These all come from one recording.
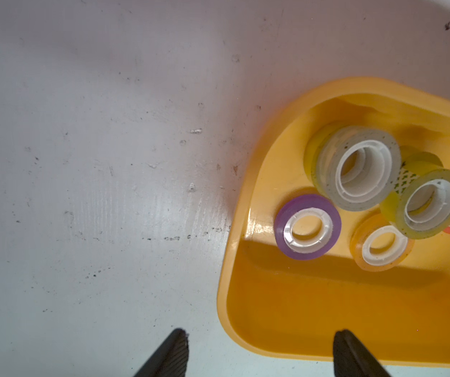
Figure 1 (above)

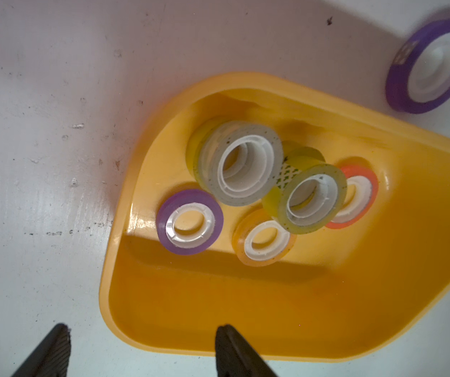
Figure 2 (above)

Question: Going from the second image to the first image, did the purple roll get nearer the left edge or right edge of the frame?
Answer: right edge

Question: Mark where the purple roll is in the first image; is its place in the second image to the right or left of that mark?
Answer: left

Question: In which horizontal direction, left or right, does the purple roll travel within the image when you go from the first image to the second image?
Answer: left

